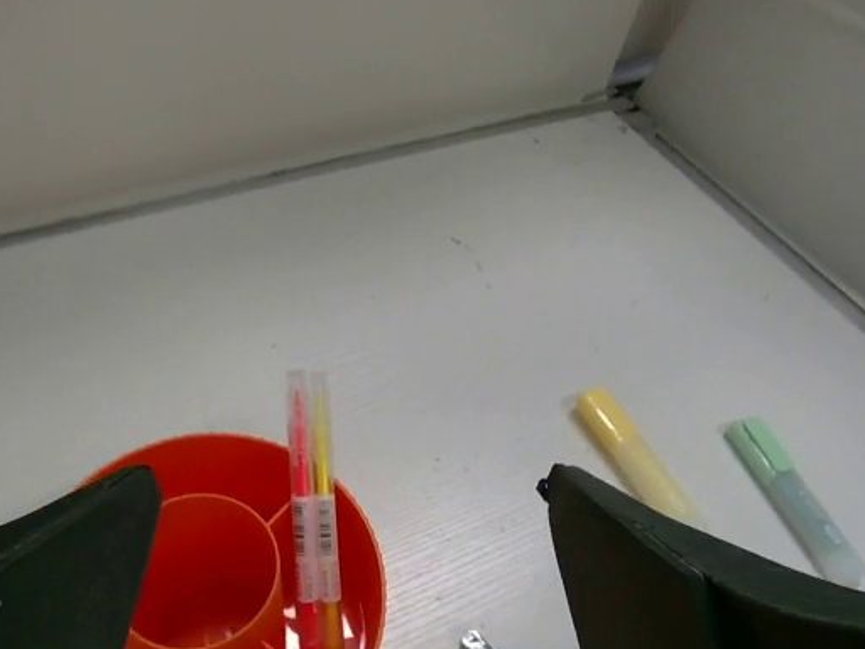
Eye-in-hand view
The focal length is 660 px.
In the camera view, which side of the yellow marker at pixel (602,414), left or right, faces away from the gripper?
right
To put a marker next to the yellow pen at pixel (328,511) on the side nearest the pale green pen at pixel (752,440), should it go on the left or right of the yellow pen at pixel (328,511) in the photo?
right
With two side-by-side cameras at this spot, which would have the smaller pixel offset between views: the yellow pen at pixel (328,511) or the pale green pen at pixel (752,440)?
the pale green pen
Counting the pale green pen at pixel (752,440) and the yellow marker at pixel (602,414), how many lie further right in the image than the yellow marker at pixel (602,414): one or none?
one
